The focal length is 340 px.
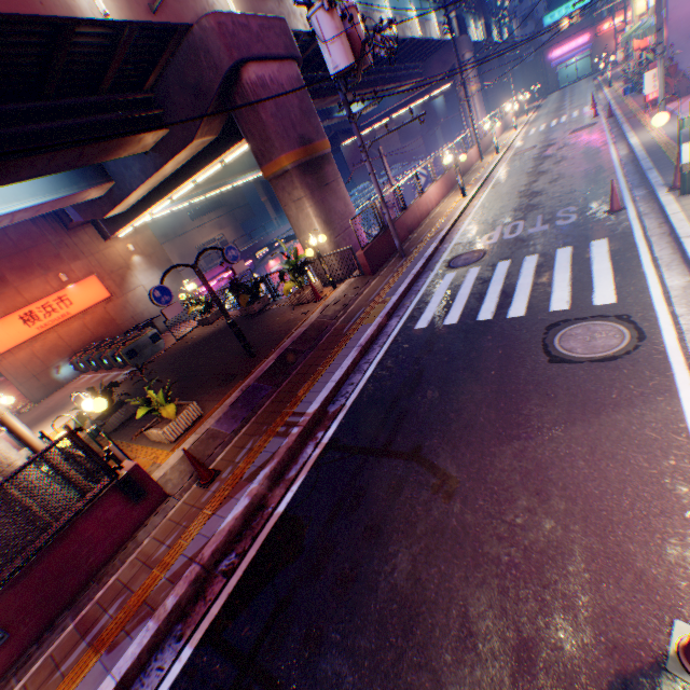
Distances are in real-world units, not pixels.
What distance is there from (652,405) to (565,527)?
2.08 m

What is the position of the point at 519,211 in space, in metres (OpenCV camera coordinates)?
(6.56, -5.02, 13.00)

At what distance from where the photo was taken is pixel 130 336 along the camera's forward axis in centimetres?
1817

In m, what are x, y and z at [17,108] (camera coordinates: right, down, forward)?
(-9.06, -6.55, 9.55)

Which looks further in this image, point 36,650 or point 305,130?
point 305,130

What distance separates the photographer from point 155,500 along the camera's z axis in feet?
21.6

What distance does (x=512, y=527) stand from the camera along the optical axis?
388 cm

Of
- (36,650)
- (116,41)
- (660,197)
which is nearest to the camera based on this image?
(36,650)

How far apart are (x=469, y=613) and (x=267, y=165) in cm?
1390

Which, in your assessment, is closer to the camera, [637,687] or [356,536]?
[637,687]

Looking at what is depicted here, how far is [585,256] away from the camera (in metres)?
8.19

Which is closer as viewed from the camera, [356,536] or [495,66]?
[356,536]

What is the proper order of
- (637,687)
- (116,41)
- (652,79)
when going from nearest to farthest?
(637,687) → (116,41) → (652,79)

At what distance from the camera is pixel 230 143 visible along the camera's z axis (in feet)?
46.3

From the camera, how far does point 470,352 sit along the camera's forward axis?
696 centimetres

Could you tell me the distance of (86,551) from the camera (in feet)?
18.6

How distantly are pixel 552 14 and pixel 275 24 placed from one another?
203ft

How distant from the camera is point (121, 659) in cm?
434

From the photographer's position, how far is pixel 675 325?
531cm

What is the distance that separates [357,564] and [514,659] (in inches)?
72.8

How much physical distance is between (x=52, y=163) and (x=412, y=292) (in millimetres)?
12253

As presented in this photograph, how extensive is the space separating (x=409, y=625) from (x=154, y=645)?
3408mm

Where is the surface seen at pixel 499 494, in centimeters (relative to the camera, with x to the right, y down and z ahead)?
(191, 185, 427)
